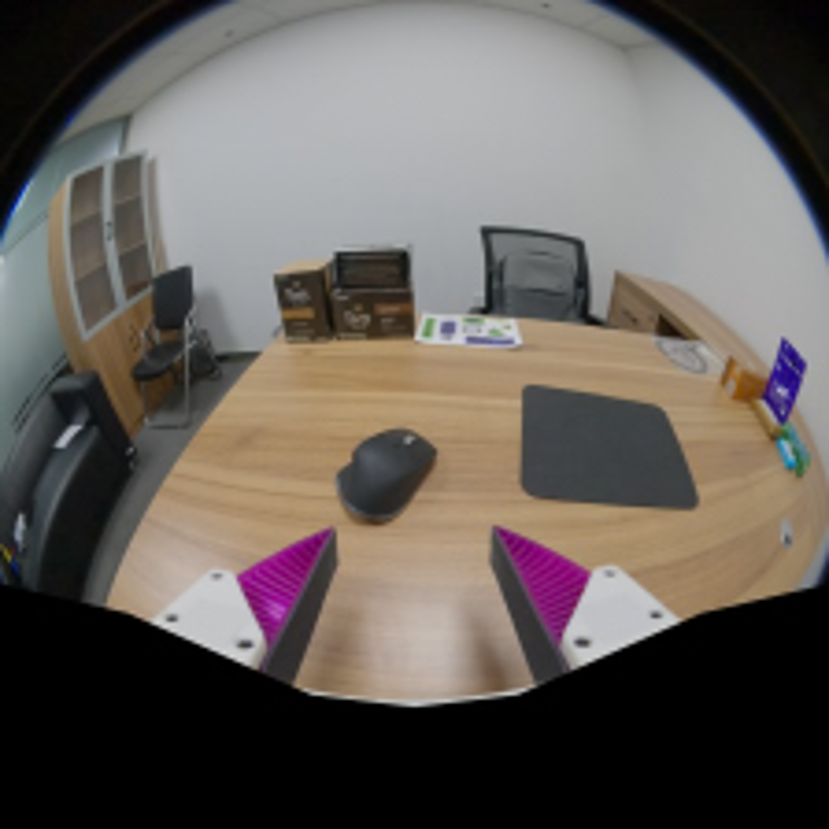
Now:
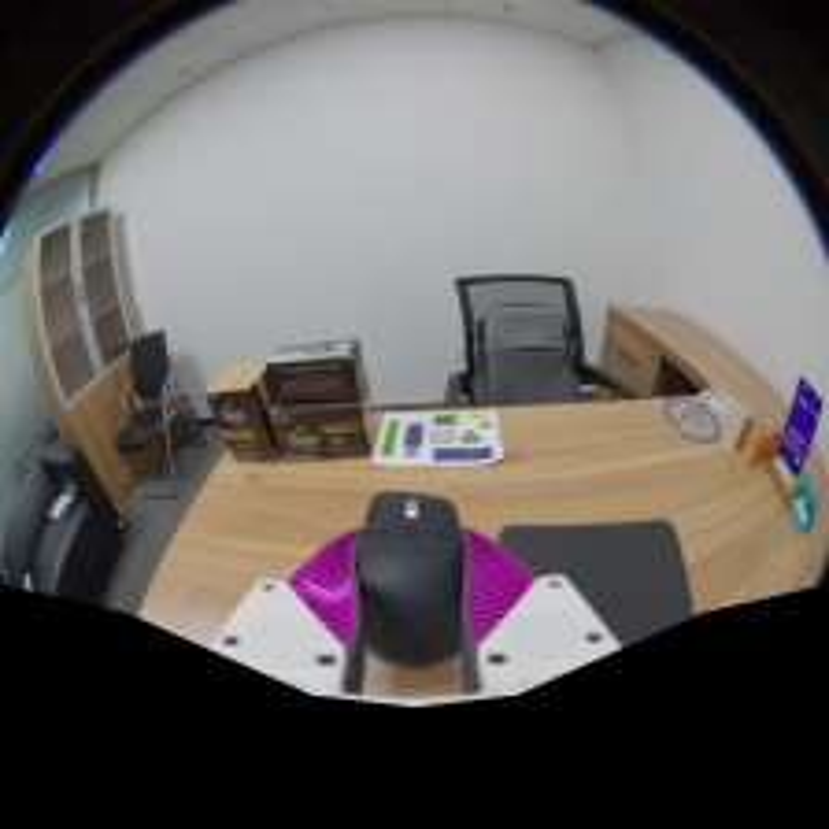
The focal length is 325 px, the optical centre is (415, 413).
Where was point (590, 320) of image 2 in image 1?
[598, 279]
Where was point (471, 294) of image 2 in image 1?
[494, 240]
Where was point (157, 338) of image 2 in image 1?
[183, 272]
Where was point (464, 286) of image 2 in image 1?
[487, 234]
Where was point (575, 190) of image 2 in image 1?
[593, 168]
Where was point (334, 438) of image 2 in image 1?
[385, 318]
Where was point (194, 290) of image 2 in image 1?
[224, 229]
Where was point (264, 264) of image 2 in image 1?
[297, 207]
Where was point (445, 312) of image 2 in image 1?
[465, 263]
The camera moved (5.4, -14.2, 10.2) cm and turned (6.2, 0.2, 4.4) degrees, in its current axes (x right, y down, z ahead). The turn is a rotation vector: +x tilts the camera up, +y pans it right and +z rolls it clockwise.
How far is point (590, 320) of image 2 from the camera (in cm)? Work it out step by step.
Same point in image 1: (598, 279)
Lens distortion: too large to triangulate
Depth by eye ≈ 153.0 cm
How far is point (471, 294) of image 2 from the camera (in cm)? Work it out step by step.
Same point in image 1: (494, 240)
Lens distortion: too large to triangulate
Depth by eye ≈ 97.5 cm
